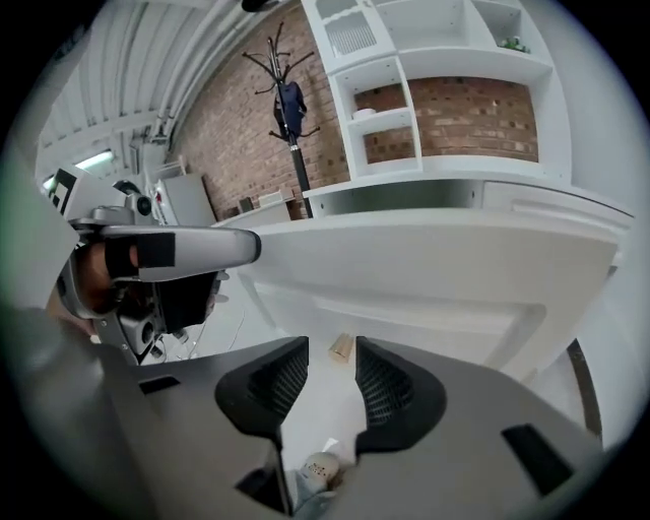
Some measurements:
distance camera to the spot at pixel column 244, row 164 - 1.263 metres
depth diff the spot at pixel column 281, row 195 - the spot at pixel column 251, row 222 - 0.196 metres
the spot at pixel column 319, row 149 vs the spot at pixel column 452, row 167 nearer - the spot at pixel column 452, row 167
